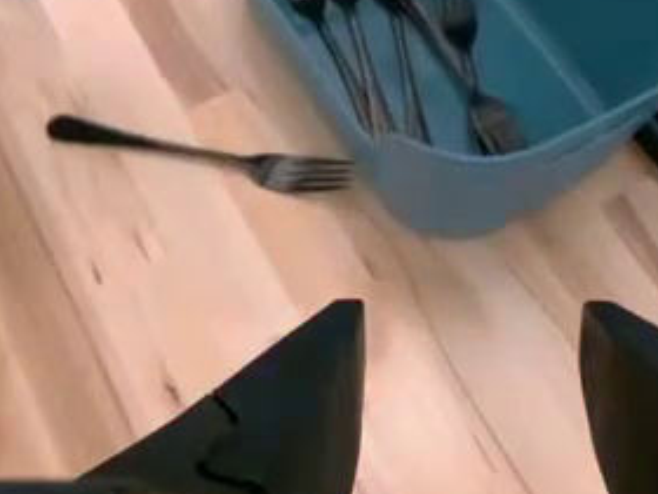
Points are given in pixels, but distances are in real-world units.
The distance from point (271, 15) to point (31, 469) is 25.1 centimetres.
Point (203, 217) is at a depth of 42.3 centimetres.
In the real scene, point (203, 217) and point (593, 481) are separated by 24.1 centimetres, point to point.
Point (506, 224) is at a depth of 41.9 centimetres.
